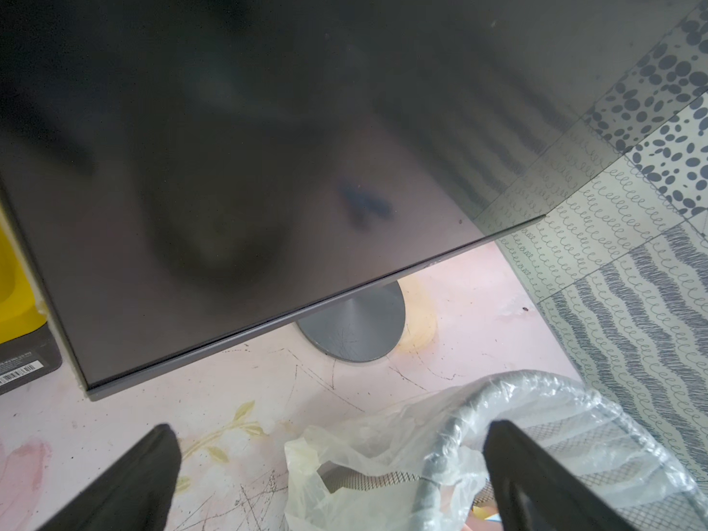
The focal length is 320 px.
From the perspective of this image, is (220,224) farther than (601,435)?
No

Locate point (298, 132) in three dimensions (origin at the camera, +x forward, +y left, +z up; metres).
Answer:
(0.095, 0.017, 0.037)

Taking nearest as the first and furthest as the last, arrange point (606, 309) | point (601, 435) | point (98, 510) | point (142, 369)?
point (98, 510)
point (142, 369)
point (601, 435)
point (606, 309)

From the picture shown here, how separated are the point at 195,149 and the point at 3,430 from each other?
0.372 m

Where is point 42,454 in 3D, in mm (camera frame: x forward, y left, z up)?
(277, 279, -159)

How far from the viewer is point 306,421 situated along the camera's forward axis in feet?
1.288

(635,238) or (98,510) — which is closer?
(98,510)

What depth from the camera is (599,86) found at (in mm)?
207

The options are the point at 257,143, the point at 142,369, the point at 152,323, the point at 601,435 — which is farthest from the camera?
the point at 601,435

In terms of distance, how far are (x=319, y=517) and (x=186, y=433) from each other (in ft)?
0.723

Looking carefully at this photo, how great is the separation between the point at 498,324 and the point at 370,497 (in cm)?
52.9

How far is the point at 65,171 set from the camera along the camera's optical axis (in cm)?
6.6

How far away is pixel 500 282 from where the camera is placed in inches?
27.34

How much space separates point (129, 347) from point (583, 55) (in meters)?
0.250

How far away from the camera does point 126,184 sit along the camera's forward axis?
7.7cm

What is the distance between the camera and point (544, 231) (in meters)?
0.784

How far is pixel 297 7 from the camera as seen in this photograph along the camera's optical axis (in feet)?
0.216

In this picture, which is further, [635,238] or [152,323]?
[635,238]

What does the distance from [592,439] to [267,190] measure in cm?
25.8

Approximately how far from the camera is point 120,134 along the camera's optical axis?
6.6 cm

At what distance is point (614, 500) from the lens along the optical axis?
235 millimetres

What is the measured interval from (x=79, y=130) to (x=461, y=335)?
0.578 metres

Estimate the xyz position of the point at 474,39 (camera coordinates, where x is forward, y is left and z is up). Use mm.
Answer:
(106, -39, 68)
